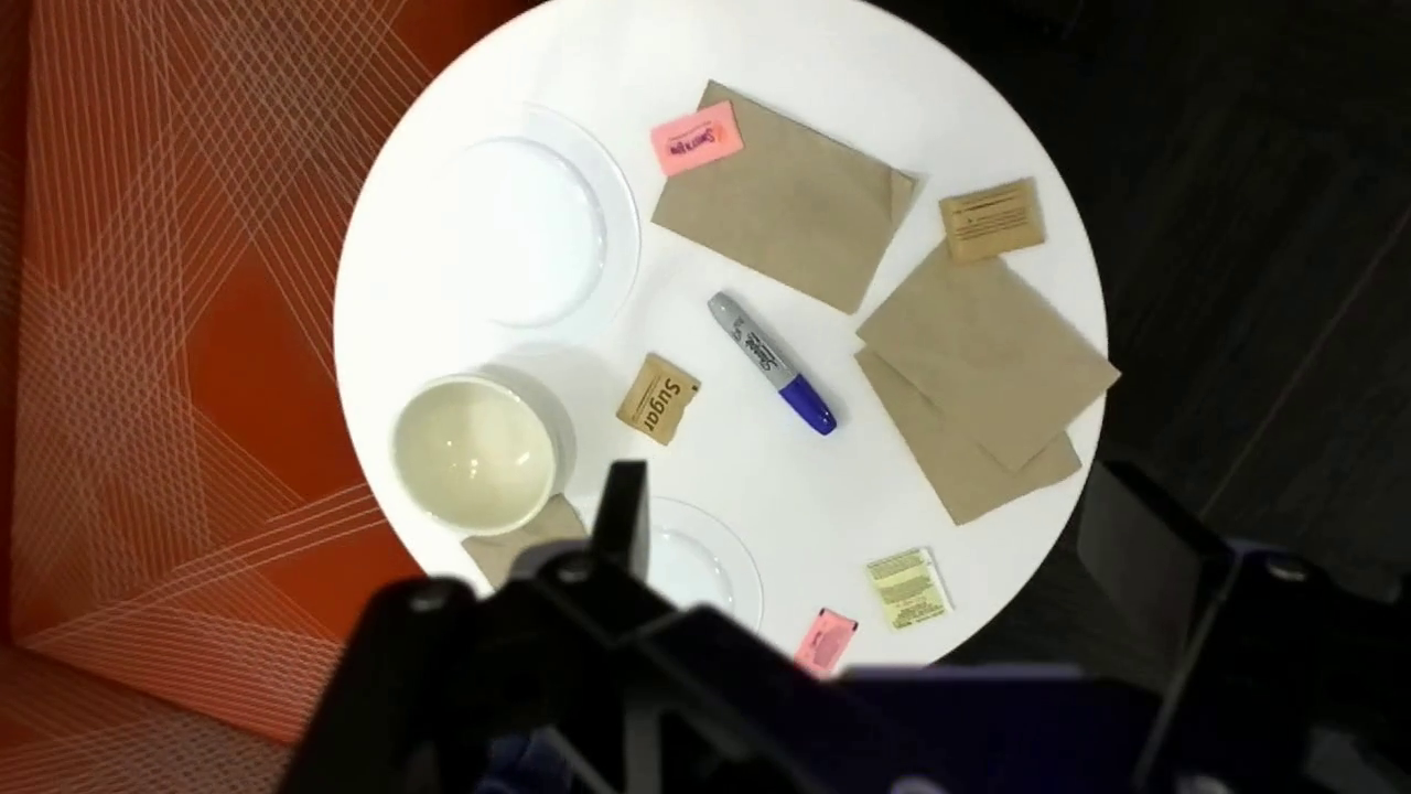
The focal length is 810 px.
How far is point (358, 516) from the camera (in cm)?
109.5
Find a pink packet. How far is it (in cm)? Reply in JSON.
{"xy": [697, 137], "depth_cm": 57.4}
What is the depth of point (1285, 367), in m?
1.352
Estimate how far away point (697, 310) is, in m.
0.616
